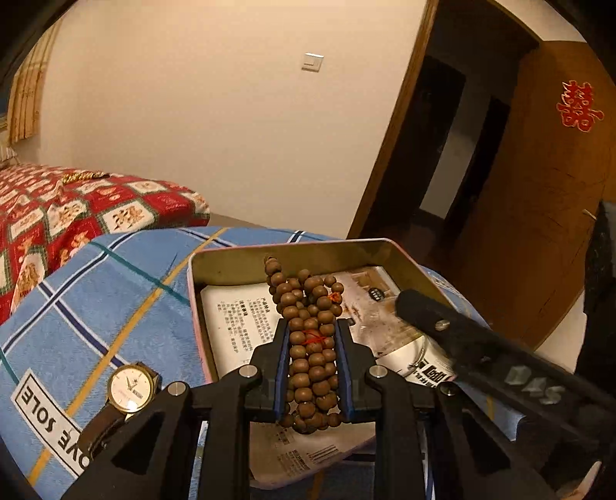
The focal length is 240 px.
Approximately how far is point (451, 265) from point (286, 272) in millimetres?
1679

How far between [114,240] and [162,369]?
0.499 ft

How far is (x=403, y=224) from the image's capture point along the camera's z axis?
8.445 ft

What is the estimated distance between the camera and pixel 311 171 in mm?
1163

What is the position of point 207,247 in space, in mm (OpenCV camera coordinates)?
(-105, -18, 225)

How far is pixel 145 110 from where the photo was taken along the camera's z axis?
0.945 m

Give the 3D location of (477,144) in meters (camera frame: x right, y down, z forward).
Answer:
(2.117, -1.523, 2.151)

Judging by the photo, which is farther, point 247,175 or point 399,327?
point 247,175

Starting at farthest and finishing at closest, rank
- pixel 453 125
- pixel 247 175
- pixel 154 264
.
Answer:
pixel 453 125
pixel 247 175
pixel 154 264

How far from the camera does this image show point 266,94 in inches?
37.09

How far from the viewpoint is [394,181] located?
261.2cm

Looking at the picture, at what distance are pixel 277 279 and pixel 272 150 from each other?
1165 millimetres

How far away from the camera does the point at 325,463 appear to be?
105 mm

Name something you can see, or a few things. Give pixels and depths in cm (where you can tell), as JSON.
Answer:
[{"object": "open pink tin box", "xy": [293, 248], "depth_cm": 19.7}, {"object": "blue checked cloth", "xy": [96, 292]}, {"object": "red patterned bedspread", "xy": [58, 208]}, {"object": "wooden door", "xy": [539, 192]}, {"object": "wristwatch", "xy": [129, 389], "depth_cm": 10.0}, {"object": "brown wooden bead bracelet", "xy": [310, 346]}]

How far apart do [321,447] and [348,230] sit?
4.217 feet

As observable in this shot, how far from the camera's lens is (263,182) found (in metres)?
1.212

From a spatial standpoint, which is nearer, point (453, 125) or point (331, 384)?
point (331, 384)

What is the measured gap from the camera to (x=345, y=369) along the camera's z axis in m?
0.079
